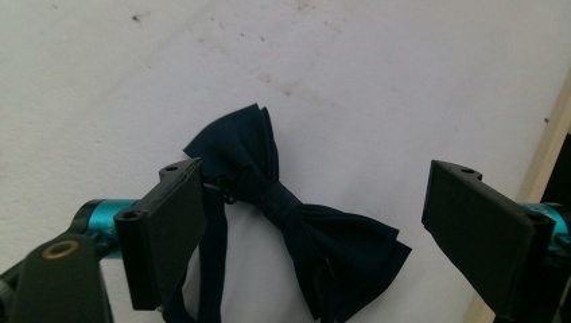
For this image, is the camera closer to the point at (171,132) or not, when compared with the point at (469,31)?
Answer: yes
For this image, is the camera closer to the point at (477,242) or not, when compared with the point at (424,141)?
Answer: yes
Tell me the distance from the viewpoint to the point at (213,252).
Answer: 13.8 cm
I need to know: is the point at (229,287) over 7.8 cm from the camera?
Answer: yes
please estimate depth for the point at (458,290)
Answer: 14.4 cm
